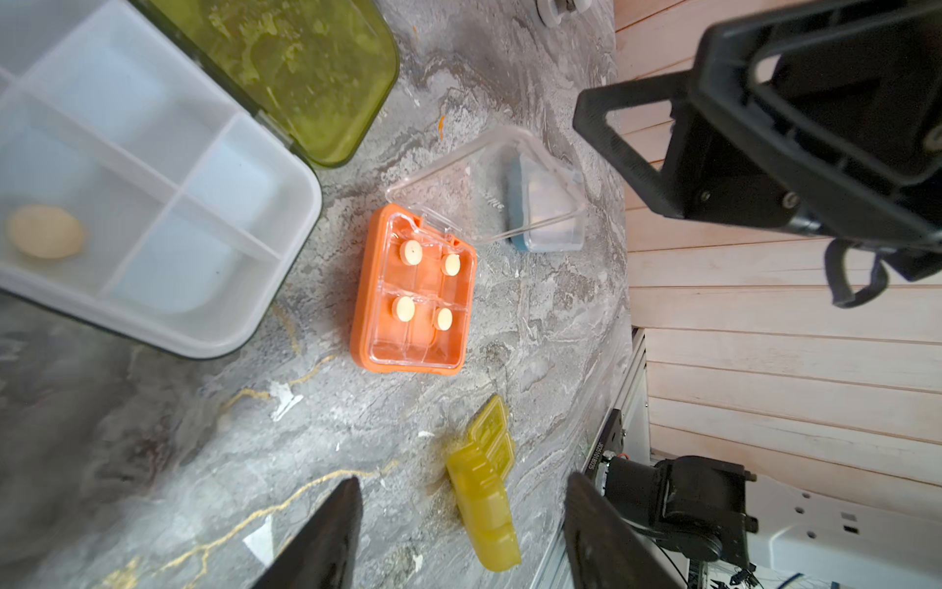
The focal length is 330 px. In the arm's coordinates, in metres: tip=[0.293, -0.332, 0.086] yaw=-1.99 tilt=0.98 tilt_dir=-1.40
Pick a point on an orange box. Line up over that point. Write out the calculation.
Orange box: at (390, 346)
Spot straight below the gripper: (334, 431)
Offset right in the image ≈ 0.015 m
Offset up in the image ≈ 0.033 m
Image right, in the arm's axes = (cos(yaw), sin(yaw)) = (cos(-1.99), sin(-1.99)) = (-0.407, -0.913)
Image up, in the arm's axes = (-sin(yaw), cos(yaw)) = (0.913, -0.407)
Move = offset right × image right + offset up × image up = 0.015 × (-0.407, -0.913) + 0.033 × (0.913, -0.407) = (0.024, -0.027) m
Goal = tip + move = (0.293, -0.332) + (0.024, -0.027) = (0.317, -0.359) m
Length of the move = √(0.024² + (-0.027)²) = 0.036 m
Lined up to begin with (within 0.02 m)? 0.036 ≥ 0.02, so no
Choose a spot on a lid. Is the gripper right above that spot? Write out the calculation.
Lid: at (302, 58)
Spot straight below the gripper: (334, 431)
Offset right in the image ≈ -0.018 m
Offset up in the image ≈ 0.136 m
Image right, in the arm's axes = (cos(yaw), sin(yaw)) = (cos(-1.99), sin(-1.99)) = (-0.407, -0.913)
Image up, in the arm's axes = (-sin(yaw), cos(yaw)) = (0.913, -0.407)
Move = offset right × image right + offset up × image up = -0.018 × (-0.407, -0.913) + 0.136 × (0.913, -0.407) = (0.131, -0.039) m
Goal = tip + move = (0.293, -0.332) + (0.131, -0.039) = (0.424, -0.371) m
Length of the move = √(0.131² + (-0.039)²) = 0.137 m
Lined up (within 0.02 m)? 0.137 ≥ 0.02, so no
